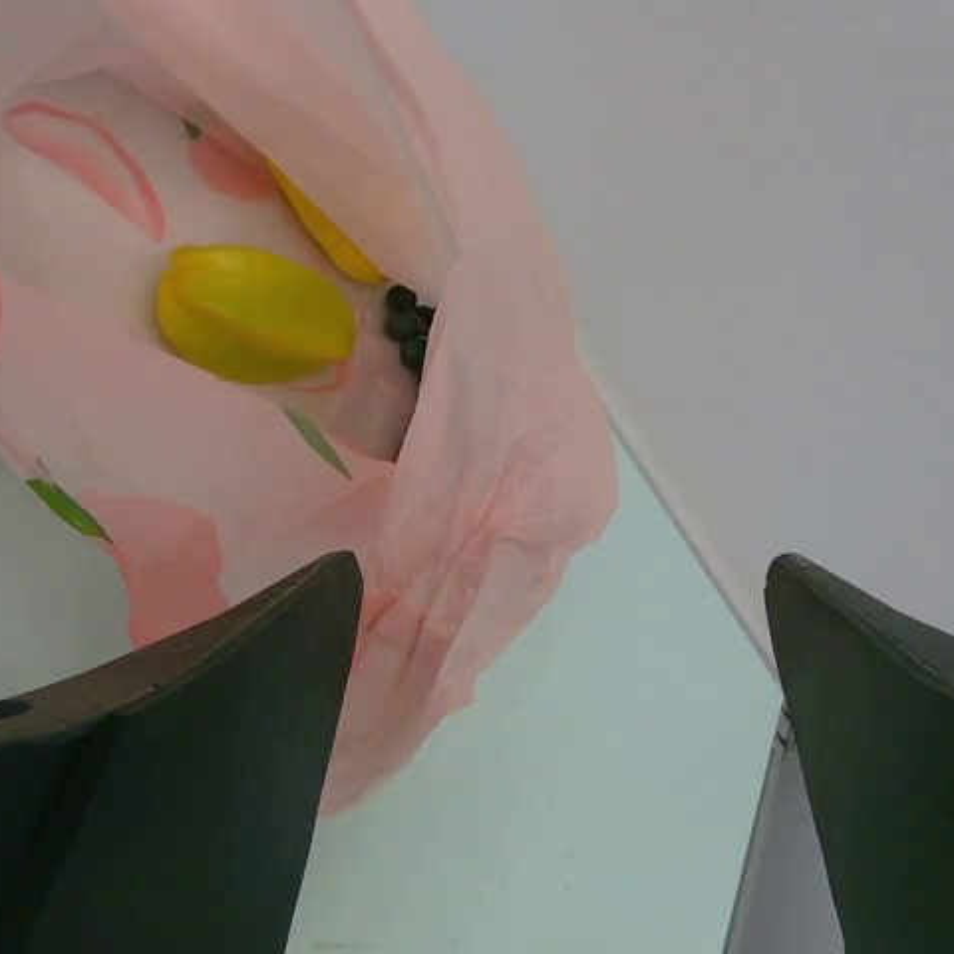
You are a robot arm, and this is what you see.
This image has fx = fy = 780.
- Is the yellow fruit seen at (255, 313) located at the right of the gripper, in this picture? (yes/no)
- no
